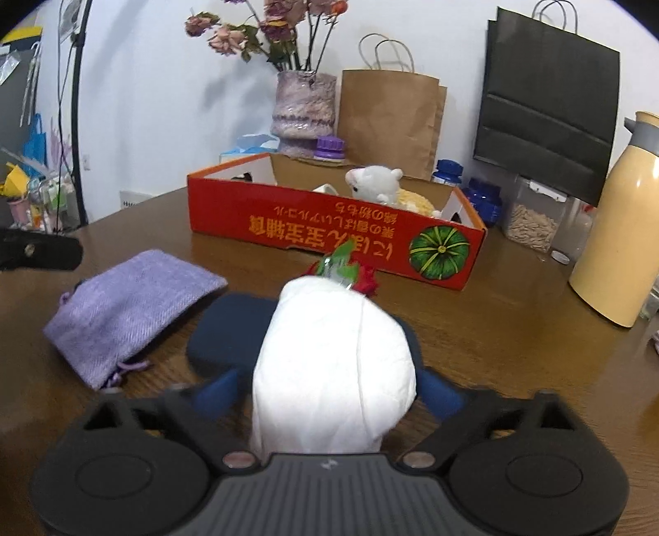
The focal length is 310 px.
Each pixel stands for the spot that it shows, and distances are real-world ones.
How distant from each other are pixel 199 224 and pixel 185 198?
0.598ft

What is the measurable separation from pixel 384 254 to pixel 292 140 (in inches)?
15.88

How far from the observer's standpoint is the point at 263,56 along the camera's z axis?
58.8 centimetres

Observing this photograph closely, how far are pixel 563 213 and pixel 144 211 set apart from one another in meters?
0.716

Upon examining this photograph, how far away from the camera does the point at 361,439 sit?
0.109 m

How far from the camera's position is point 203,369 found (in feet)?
0.522

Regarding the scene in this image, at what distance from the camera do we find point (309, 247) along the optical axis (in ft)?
1.040

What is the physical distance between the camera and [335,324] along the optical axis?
13.9 centimetres

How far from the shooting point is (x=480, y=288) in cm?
31.6

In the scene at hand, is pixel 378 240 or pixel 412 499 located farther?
pixel 378 240

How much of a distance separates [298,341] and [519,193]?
1.693 feet

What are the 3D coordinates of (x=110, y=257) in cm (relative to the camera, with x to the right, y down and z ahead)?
(-24.9, -4.5, 27.8)

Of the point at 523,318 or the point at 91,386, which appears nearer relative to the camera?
the point at 91,386

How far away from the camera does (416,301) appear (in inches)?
10.87

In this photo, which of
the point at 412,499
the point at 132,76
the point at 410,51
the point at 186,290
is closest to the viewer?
the point at 412,499

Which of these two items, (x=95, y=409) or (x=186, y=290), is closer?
(x=95, y=409)

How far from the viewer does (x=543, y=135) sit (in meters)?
0.373

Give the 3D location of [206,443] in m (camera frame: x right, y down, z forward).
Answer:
(-0.028, 0.033, 0.059)

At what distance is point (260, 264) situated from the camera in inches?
11.59

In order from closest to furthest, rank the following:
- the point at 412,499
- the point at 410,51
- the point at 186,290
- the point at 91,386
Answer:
1. the point at 412,499
2. the point at 91,386
3. the point at 186,290
4. the point at 410,51

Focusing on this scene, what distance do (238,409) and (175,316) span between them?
8.5cm

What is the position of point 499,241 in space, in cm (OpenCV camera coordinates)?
(29.7, -9.8, 47.4)

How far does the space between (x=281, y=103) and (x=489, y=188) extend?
0.441 meters
